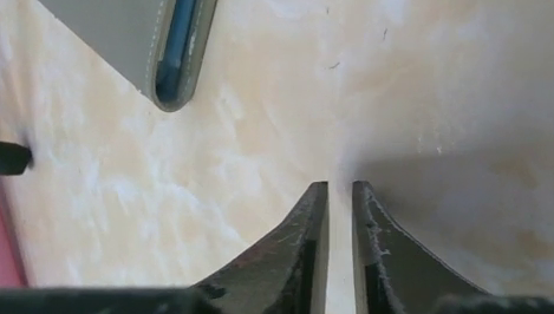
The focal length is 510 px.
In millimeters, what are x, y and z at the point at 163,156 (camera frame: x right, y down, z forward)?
(-47, -1, 226)

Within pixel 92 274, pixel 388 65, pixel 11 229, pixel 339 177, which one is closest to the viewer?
pixel 388 65

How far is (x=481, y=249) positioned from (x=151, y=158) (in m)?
0.152

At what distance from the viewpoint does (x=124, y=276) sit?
27.3cm

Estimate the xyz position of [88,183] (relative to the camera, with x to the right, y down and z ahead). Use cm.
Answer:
(-9.6, 1.3, 28.3)

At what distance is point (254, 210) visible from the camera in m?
0.189

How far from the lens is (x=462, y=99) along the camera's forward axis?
0.402ft

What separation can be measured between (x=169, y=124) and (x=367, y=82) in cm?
10.3

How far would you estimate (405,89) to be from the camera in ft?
0.439

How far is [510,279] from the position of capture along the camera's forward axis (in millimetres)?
122

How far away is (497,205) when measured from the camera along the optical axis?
0.121 meters

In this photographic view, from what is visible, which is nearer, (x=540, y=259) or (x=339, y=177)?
(x=540, y=259)

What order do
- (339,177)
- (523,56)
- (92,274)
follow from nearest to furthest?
(523,56)
(339,177)
(92,274)

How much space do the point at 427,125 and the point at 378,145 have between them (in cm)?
1.7

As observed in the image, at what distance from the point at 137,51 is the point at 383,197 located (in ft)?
0.343

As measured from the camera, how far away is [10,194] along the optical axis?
370 millimetres

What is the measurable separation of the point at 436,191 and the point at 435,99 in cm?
2.5

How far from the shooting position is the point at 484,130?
4.72 inches

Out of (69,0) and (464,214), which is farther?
(69,0)

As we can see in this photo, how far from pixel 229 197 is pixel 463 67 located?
107mm

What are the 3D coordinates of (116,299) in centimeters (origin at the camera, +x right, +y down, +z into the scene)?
(-1.0, 0.9, 3.6)

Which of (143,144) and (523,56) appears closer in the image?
(523,56)

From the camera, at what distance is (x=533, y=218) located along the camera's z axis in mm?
115
